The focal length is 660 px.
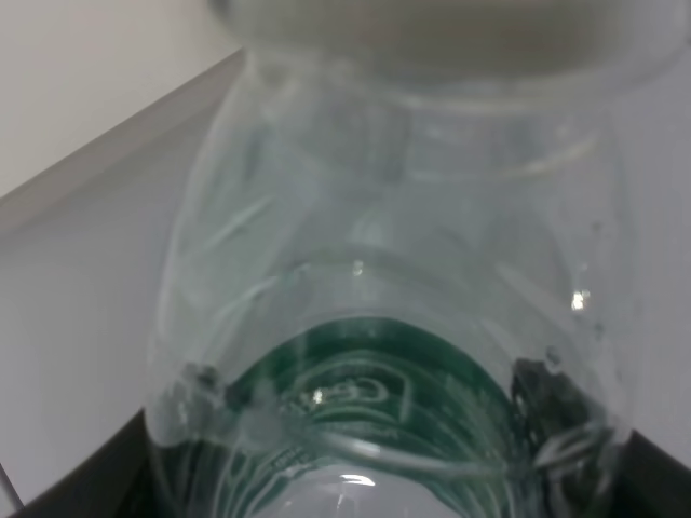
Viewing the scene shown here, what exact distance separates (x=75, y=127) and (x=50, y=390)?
127 mm

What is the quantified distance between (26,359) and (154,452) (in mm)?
229

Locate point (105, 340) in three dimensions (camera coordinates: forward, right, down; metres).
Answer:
(0.306, -0.112, 0.037)

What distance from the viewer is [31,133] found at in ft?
0.76

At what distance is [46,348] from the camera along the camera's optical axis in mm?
306

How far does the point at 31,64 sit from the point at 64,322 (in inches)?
5.22

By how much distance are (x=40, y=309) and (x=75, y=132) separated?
0.324 ft

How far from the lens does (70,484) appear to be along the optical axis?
0.272 feet

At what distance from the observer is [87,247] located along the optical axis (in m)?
0.30

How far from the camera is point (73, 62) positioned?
0.23 metres

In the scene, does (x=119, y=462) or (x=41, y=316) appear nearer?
(x=119, y=462)

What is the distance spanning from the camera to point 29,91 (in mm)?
220

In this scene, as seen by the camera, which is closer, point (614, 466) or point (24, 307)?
point (614, 466)

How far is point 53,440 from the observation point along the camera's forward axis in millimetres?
294

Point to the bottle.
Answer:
(388,269)

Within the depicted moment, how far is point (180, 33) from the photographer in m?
0.25

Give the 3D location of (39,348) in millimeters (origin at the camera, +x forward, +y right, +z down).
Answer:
(306, -142, 41)
